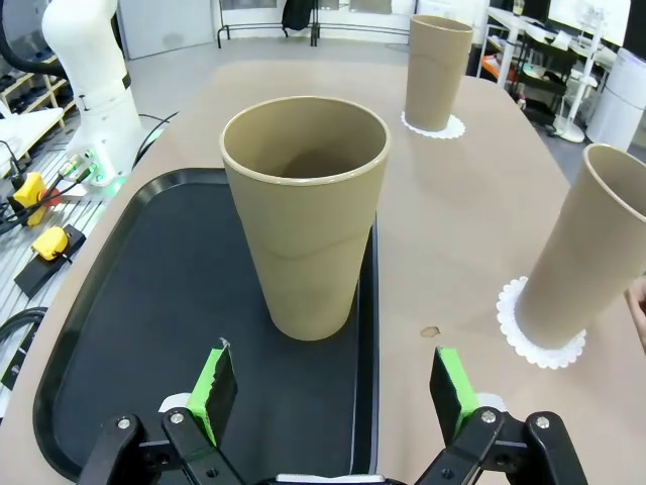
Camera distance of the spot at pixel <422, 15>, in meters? Approximately 0.400 m
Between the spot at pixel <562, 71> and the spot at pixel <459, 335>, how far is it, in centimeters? Approximately 279.9 cm
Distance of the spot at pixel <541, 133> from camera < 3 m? Yes
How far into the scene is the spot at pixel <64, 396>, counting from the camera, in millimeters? Approximately 226 mm
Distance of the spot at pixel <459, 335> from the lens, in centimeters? Approximately 27.9 cm
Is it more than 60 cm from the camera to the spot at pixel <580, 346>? No
